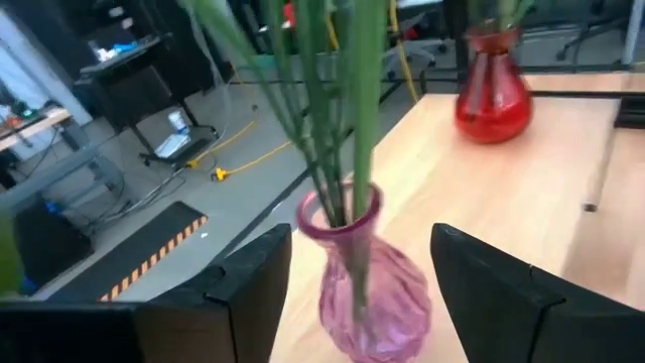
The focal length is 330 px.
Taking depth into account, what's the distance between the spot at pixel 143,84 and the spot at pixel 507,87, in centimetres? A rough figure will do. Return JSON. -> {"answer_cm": 361}
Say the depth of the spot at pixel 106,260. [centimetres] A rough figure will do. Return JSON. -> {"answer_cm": 216}
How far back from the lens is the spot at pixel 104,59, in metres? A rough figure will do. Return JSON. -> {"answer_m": 2.87}
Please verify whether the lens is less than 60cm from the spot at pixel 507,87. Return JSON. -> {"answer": true}
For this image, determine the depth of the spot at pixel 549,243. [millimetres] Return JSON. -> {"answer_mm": 215}
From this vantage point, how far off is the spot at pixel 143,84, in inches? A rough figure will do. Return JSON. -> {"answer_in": 125}
